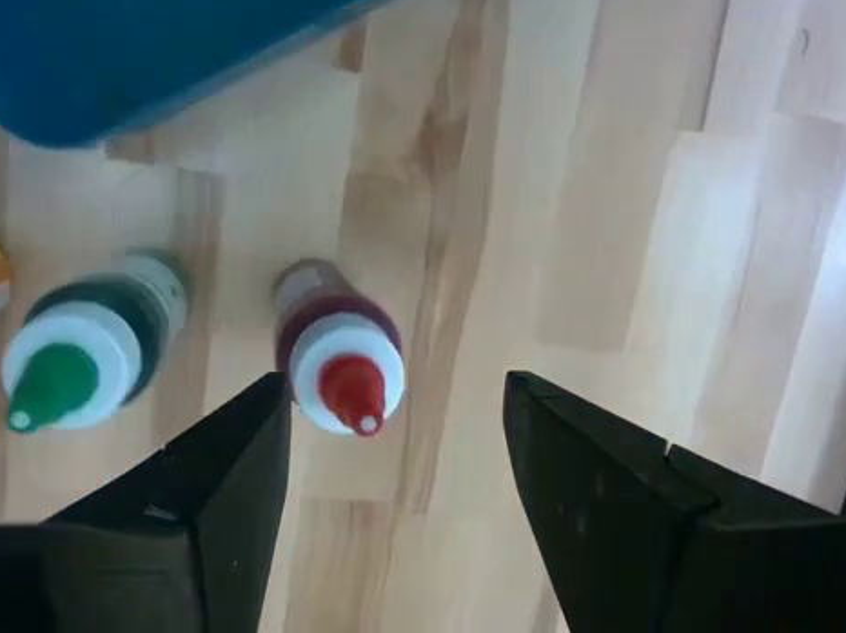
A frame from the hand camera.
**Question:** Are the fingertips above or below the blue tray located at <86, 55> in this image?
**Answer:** below

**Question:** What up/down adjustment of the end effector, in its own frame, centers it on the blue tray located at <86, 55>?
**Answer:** up by 2.6 inches

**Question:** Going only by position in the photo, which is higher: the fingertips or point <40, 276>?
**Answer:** point <40, 276>

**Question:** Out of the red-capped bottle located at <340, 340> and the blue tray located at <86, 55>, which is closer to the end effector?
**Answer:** the red-capped bottle

